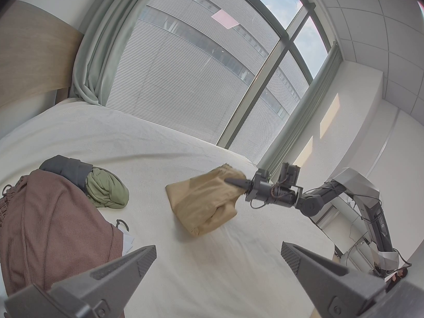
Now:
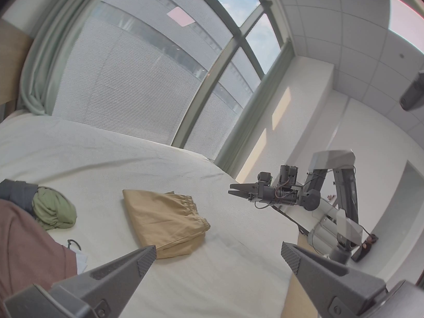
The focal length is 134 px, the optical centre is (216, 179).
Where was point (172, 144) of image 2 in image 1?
[217, 144]
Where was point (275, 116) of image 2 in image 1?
[323, 123]
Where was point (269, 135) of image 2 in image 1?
[316, 144]
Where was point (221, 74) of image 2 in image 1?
[269, 77]
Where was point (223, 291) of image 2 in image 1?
[256, 294]
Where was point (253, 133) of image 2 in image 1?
[299, 140]
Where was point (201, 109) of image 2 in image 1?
[248, 112]
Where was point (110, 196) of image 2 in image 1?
[160, 185]
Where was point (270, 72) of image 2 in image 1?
[319, 77]
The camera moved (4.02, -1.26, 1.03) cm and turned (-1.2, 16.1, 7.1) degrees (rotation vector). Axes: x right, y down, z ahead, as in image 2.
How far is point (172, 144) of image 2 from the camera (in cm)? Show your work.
In image 1: (217, 144)
Lens distortion: small
Without the rotation = (217, 144) rotated by (1.2, -16.1, -7.1) degrees = (174, 142)
Shift in x = 174 - 172 = 2 px, too small to triangulate
Depth: about 157.0 cm
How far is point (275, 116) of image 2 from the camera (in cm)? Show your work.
In image 1: (323, 123)
Lens distortion: too large to triangulate
Depth: about 200.8 cm
